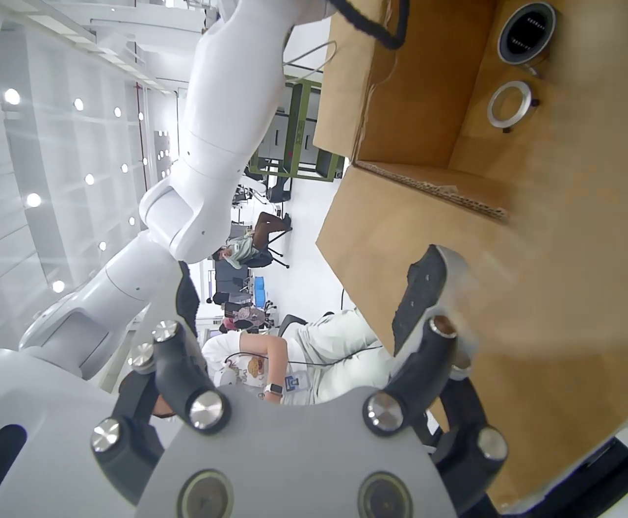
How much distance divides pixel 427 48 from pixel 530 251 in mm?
280

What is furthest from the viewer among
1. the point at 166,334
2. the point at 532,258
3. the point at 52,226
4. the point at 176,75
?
the point at 176,75

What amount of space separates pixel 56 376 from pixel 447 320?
0.385 meters

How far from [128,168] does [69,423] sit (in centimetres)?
664.3

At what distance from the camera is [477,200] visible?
5.83 inches

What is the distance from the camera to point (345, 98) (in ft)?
0.964

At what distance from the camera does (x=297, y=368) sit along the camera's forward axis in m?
0.974

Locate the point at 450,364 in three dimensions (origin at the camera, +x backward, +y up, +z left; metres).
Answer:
(-0.066, -0.034, -0.043)

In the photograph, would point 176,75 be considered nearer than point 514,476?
No

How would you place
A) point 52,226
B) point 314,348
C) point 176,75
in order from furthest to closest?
point 176,75, point 52,226, point 314,348

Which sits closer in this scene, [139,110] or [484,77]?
[484,77]

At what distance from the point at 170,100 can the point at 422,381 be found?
7.335 meters

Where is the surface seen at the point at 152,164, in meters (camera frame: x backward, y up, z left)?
(-5.817, 2.201, 3.911)

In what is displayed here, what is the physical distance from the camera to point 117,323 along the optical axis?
13.46 inches

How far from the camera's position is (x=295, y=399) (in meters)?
0.877

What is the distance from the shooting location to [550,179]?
21.4cm

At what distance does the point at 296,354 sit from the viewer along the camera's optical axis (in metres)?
1.009

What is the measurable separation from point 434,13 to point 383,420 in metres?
0.385

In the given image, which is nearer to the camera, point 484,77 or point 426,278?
point 426,278

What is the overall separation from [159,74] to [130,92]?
784mm

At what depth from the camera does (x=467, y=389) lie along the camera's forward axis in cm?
7.3

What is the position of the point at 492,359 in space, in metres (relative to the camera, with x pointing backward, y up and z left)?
(-0.118, -0.059, -0.101)

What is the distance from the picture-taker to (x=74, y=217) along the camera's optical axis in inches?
154.98
